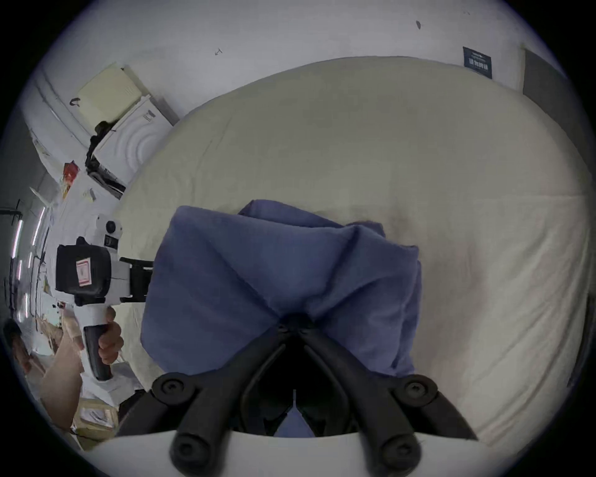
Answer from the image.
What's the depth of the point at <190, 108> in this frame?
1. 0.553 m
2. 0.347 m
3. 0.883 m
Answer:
3. 0.883 m
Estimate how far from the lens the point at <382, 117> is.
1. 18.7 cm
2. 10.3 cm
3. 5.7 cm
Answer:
1. 18.7 cm
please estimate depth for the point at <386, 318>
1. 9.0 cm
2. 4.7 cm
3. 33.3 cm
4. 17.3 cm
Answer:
1. 9.0 cm
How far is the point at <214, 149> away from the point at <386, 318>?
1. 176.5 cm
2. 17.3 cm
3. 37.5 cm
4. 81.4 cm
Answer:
3. 37.5 cm
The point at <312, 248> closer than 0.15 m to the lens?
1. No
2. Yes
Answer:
2. Yes
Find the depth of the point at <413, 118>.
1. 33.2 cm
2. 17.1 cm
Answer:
2. 17.1 cm
